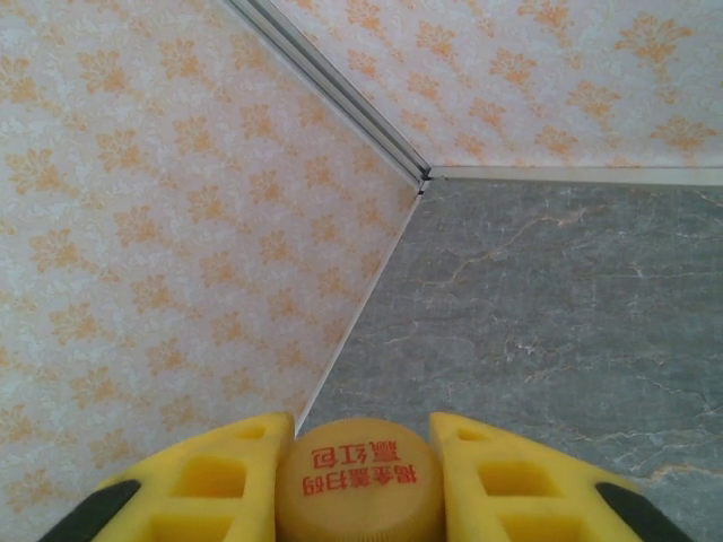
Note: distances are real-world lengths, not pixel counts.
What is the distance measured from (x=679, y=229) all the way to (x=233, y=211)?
0.552 meters

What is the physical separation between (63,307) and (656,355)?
658 millimetres

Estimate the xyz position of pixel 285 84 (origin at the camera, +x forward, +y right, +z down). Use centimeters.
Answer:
(65.4, -12.0, -27.3)

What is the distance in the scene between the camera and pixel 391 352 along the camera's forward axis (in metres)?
0.634

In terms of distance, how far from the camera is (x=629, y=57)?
0.403 metres

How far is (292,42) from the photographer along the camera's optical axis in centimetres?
62.6

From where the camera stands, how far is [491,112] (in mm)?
578

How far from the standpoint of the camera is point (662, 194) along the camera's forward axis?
0.473m

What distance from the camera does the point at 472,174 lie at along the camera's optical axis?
70.9 cm

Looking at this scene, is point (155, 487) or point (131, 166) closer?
point (155, 487)

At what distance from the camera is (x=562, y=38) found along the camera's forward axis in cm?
42.3

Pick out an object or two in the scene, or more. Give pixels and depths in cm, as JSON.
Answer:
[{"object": "yellow cap", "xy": [358, 480], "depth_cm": 7.2}]

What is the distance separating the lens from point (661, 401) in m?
0.387

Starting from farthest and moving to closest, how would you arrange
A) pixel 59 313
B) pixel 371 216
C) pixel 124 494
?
pixel 371 216
pixel 59 313
pixel 124 494

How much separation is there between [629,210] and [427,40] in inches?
11.95

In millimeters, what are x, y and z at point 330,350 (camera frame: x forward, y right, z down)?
(791, -64, 149)

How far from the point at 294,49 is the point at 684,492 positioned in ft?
2.201

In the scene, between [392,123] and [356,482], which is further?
[392,123]
